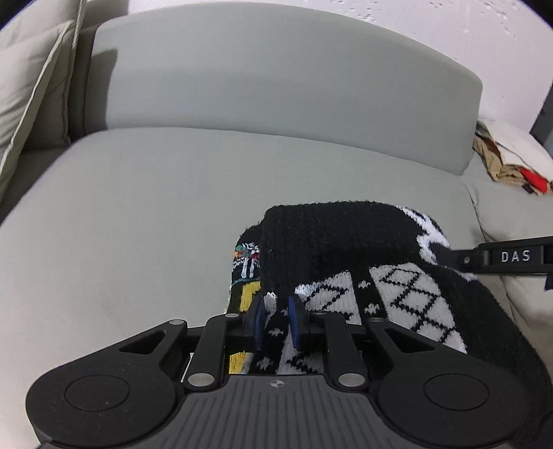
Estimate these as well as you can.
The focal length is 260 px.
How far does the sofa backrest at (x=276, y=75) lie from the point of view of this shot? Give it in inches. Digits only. 16.2
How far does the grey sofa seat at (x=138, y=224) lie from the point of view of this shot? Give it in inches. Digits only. 11.1
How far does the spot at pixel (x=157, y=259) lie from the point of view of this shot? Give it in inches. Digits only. 10.0
